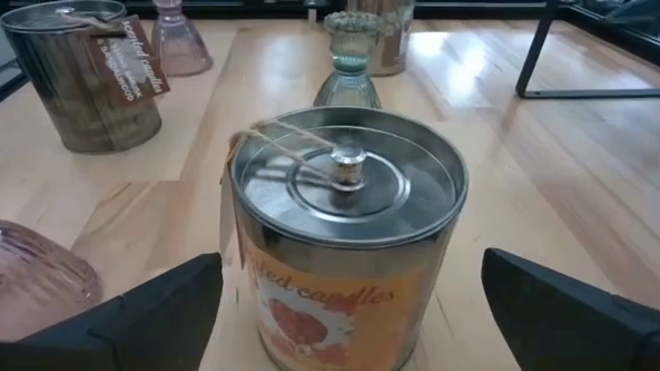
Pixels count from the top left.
<question>The orange tag near (x=143, y=72): nearer than 40 cm to the end effector's fingertips?
A. Yes
B. No</question>
<answer>A</answer>
